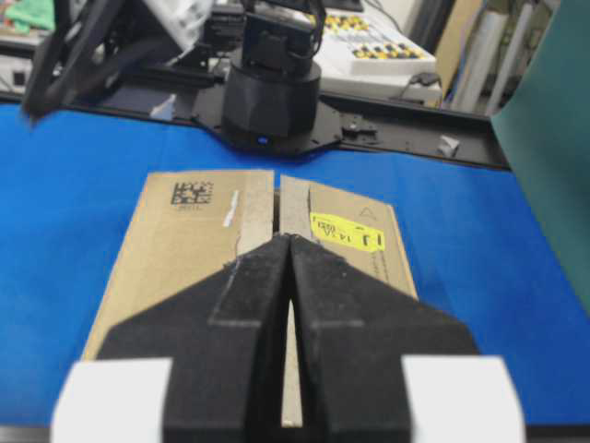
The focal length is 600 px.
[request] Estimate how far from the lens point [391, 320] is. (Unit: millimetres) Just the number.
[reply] 99
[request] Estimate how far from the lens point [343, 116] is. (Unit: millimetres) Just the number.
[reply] 909
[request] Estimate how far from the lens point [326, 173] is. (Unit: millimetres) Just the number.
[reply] 751
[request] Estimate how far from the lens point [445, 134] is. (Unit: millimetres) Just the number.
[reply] 923
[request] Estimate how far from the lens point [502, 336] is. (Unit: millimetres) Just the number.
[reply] 554
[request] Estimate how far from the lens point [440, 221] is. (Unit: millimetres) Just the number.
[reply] 701
